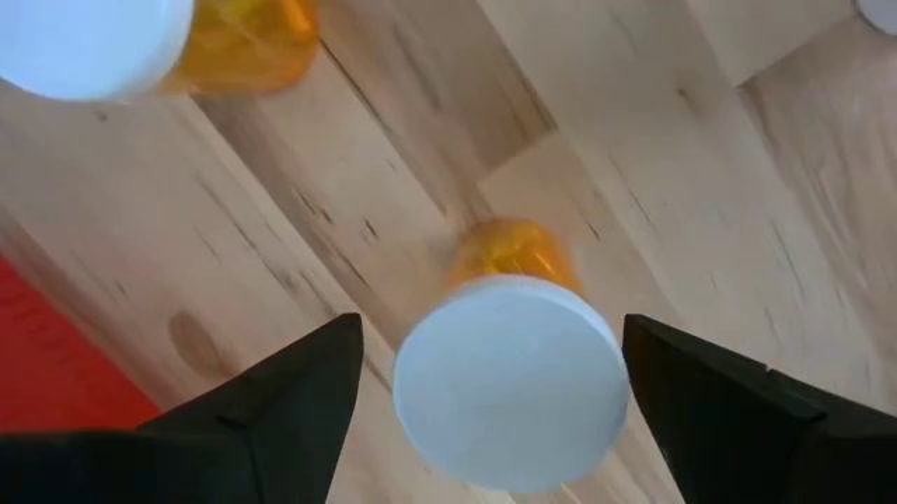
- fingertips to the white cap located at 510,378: 2.7 centimeters
